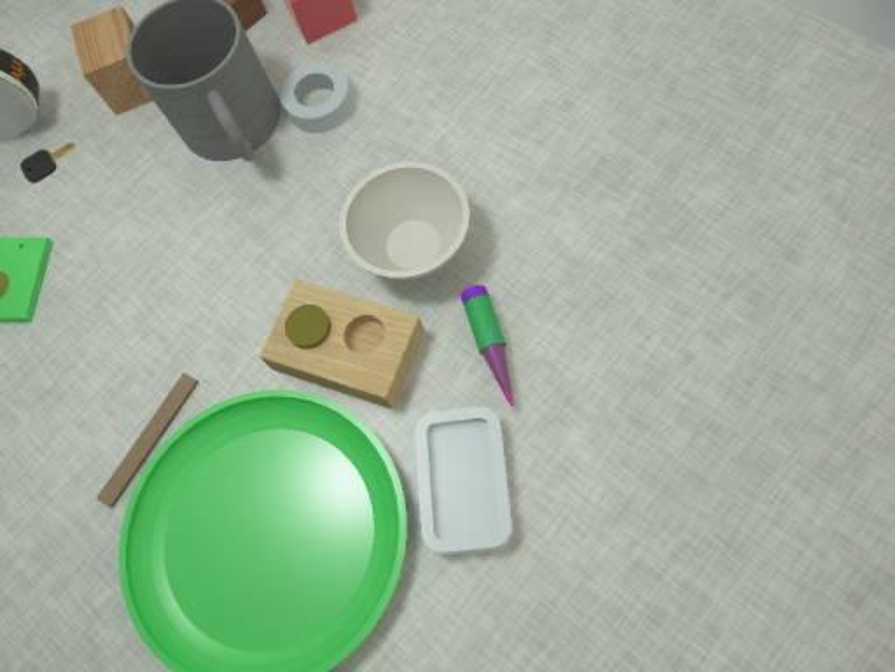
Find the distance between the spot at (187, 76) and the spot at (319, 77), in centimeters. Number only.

10.6

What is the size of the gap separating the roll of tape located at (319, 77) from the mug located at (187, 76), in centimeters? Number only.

0.6

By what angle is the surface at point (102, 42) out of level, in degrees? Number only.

0

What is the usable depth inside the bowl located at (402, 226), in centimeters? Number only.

3.7

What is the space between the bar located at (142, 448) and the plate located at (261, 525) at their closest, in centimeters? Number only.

1.5

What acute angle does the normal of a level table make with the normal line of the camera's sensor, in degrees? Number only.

23

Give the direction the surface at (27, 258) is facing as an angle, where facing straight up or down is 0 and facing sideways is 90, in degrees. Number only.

1

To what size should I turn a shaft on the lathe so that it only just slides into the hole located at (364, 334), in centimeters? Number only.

2.8

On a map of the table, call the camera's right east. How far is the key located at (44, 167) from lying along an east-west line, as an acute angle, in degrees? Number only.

33

